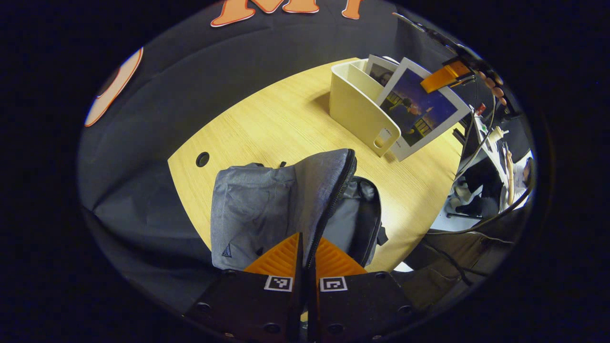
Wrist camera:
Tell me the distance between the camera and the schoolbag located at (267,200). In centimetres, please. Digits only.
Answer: 33.4
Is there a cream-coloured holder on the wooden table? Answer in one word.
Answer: Yes
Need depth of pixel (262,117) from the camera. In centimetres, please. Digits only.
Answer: 46.0
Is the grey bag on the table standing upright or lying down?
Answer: Lying down
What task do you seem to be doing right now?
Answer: You seem to be handling the flap of a grey bag on the table with your gripper.
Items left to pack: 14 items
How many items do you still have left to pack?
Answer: 14 items
